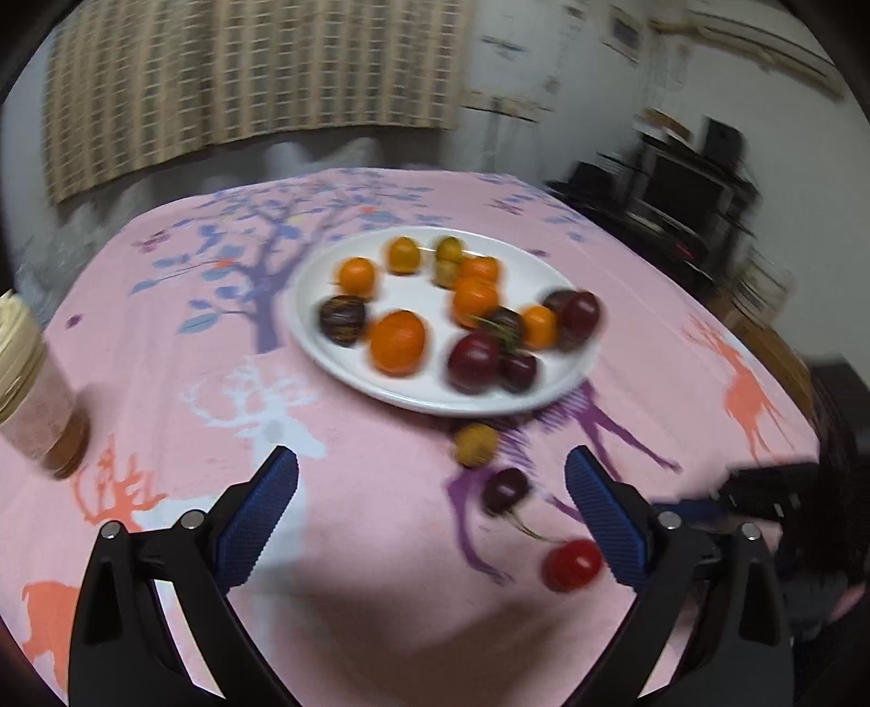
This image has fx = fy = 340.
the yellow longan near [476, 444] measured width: 0.025 m
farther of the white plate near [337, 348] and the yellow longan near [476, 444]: the white plate
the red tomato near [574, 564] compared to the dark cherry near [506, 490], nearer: the red tomato
